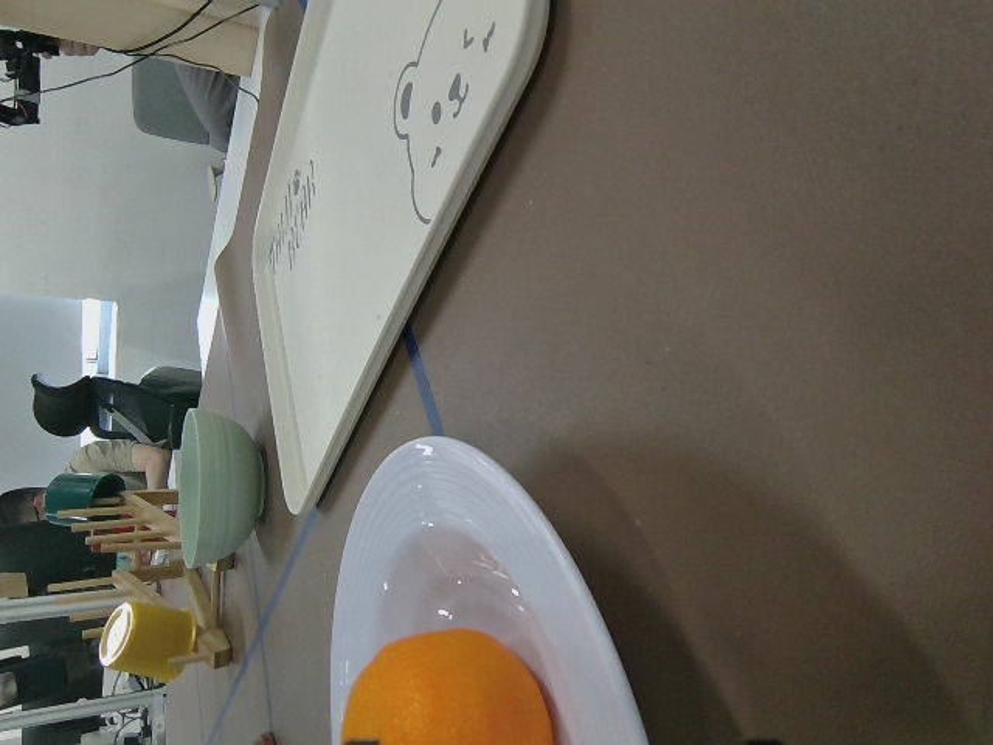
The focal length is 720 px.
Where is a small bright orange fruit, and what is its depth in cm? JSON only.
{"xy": [447, 691], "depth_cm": 20.7}
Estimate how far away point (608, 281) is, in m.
0.212
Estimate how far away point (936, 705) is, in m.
0.128
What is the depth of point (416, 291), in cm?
31.6
